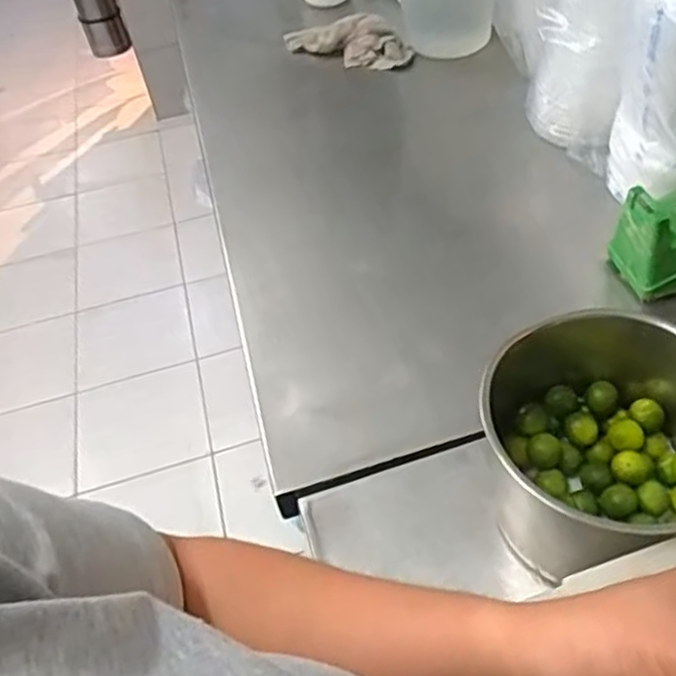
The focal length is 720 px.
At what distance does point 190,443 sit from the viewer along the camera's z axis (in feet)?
5.990

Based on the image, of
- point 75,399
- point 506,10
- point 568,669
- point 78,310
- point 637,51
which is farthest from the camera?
point 78,310

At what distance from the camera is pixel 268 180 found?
103.0 cm

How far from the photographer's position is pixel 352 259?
31.17 inches

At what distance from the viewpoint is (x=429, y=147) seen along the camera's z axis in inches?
37.19

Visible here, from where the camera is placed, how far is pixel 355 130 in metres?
1.020

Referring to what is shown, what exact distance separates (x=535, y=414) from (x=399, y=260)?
0.262 m

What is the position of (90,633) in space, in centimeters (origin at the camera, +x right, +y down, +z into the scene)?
(-6.8, 8.2, 21.5)

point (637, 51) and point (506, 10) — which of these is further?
point (506, 10)

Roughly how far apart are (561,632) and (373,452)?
0.322 meters

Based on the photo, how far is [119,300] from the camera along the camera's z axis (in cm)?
220.9

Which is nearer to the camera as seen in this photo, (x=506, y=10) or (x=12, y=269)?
(x=506, y=10)

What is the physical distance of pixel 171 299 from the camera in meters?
2.175

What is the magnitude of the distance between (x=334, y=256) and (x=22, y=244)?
2.123 m

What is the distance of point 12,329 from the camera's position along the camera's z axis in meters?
2.208

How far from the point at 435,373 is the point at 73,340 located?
170.4cm

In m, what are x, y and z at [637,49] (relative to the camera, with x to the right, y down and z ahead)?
(0.299, -0.289, 0.672)

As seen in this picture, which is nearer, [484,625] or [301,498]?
[484,625]

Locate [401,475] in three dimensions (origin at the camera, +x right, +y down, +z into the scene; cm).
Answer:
(5.3, 11.0, 59.0)

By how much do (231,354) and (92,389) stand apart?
0.373 m

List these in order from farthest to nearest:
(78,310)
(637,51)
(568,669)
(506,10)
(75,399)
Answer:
1. (78,310)
2. (75,399)
3. (506,10)
4. (637,51)
5. (568,669)

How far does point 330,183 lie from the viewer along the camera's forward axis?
1.030m

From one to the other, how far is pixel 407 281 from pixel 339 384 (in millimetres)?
147
